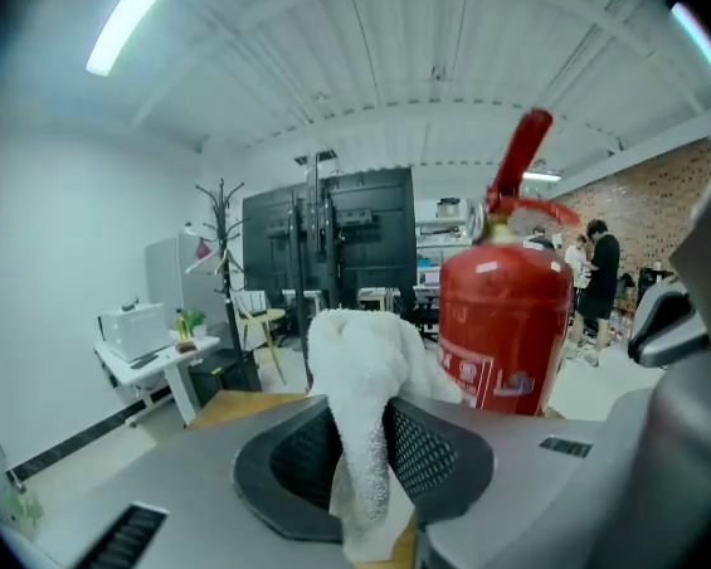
(1) State how much farther from the camera the spot at (x=298, y=210) is than the extinguisher seen at (x=505, y=327).
A: 94.9 centimeters
B: 169.4 centimeters
Solution: A: 94.9 centimeters
(2) Identify the one closer to the camera: the cloth seen at (x=364, y=354) or the spot at (x=247, y=227).
A: the spot at (x=247, y=227)
B: the cloth seen at (x=364, y=354)
Solution: B: the cloth seen at (x=364, y=354)
(3) Find the distance between the spot at (x=355, y=432) and the camera.
A: 7.7 centimeters
B: 10.8 centimeters
Solution: A: 7.7 centimeters
(4) Which is farther away in this picture, the spot at (x=351, y=247) or the spot at (x=194, y=243)?
A: the spot at (x=194, y=243)
B: the spot at (x=351, y=247)
Solution: A: the spot at (x=194, y=243)
(5) Is the spot at (x=503, y=189) less than 8 centimeters from the camera?
A: Yes
B: No
Solution: B: No
(6) How distant is the extinguisher seen at (x=505, y=327) from the cloth seen at (x=364, y=354)?
A: 10.7 centimeters
B: 5.2 centimeters
C: 46.3 centimeters
D: 22.3 centimeters
Solution: A: 10.7 centimeters
(7) Would the spot at (x=212, y=353) be more than 100 centimeters from the camera in this shot?
A: No
B: Yes
Solution: B: Yes
